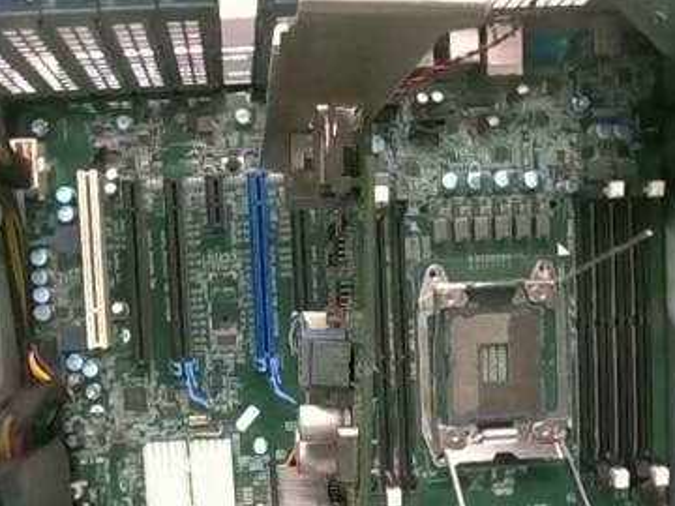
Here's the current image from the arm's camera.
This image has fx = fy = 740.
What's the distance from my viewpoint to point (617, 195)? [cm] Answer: 37.7 cm.
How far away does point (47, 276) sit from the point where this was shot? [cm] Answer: 35.4 cm.
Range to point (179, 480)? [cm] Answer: 35.3 cm.
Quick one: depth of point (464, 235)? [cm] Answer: 37.9 cm.
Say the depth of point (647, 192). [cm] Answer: 38.1 cm.
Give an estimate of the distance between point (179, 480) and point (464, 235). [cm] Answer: 18.8 cm.
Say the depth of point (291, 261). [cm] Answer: 37.0 cm.
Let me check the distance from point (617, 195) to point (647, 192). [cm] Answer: 1.6 cm.
